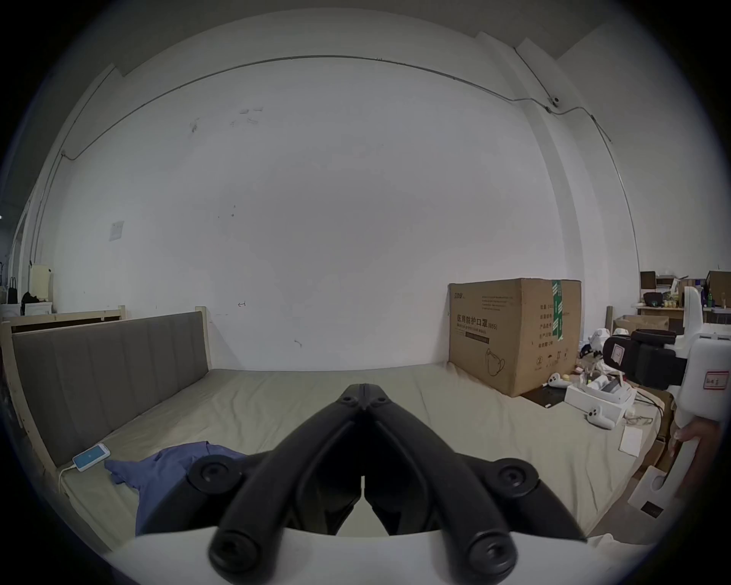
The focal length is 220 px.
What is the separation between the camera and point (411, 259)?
4.141ft

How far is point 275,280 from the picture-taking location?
114.9 centimetres

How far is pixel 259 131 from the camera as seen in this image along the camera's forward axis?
1.121 meters

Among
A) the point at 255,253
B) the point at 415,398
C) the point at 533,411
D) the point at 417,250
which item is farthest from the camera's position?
the point at 417,250

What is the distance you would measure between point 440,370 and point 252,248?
4.193 feet

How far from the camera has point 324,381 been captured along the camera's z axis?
1.013 meters

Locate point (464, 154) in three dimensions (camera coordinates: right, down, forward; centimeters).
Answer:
(75.8, -107.6, 133.3)

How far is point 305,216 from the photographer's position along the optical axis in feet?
3.848

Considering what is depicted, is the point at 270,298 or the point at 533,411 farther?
the point at 270,298

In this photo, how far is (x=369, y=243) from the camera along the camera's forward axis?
1226 millimetres

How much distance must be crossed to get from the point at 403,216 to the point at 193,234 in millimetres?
1341

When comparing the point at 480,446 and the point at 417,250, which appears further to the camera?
the point at 417,250

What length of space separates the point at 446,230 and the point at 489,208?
44.9 centimetres

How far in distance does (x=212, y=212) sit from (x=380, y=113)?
1369 millimetres

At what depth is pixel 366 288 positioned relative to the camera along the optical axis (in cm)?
122.3

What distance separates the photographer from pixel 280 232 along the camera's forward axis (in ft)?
3.780

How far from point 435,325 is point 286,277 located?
928 mm

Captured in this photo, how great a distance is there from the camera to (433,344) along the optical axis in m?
1.282

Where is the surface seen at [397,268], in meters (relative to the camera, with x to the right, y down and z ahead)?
(0.185, -0.145, 1.249)

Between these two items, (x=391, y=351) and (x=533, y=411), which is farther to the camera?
(x=391, y=351)

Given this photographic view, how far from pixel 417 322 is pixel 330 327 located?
51.5 cm

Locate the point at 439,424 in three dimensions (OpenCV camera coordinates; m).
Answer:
(0.239, 0.426, 0.594)

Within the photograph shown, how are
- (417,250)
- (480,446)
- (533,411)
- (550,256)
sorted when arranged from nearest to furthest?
(480,446) → (533,411) → (417,250) → (550,256)
